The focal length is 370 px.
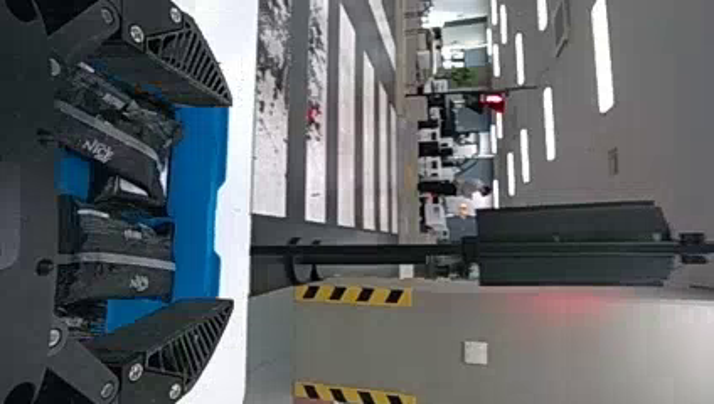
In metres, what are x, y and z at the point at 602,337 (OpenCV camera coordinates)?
(1.299, 0.746, 1.968)

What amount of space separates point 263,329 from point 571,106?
5.119m

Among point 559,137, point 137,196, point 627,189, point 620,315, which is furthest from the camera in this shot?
point 559,137

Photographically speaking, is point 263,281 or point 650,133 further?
point 650,133

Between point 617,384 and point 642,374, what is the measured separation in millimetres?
135

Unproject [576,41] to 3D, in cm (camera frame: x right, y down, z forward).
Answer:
(282.2, -210.3, 478.2)

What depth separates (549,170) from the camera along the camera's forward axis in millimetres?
6445

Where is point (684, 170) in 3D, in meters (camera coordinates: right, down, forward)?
(2.348, -0.216, 2.646)

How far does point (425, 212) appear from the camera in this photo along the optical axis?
30.113 feet

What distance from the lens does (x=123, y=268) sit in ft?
1.055

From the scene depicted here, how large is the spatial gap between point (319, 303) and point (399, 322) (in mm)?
533

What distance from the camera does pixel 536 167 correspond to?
24.459 ft

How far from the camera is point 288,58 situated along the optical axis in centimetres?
245.4

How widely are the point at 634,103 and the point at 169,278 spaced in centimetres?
414.6

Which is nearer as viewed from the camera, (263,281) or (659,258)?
(659,258)

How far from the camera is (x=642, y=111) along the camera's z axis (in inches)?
126.09

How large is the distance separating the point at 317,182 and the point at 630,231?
206.5 centimetres

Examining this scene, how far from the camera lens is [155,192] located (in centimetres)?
36.1

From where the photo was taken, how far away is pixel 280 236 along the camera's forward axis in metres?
2.284

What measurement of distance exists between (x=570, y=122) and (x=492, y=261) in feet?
15.231

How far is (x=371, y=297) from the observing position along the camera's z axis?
2.299m

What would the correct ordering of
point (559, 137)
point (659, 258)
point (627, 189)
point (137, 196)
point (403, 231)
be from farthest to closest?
1. point (403, 231)
2. point (559, 137)
3. point (627, 189)
4. point (659, 258)
5. point (137, 196)

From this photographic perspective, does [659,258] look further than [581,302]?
No
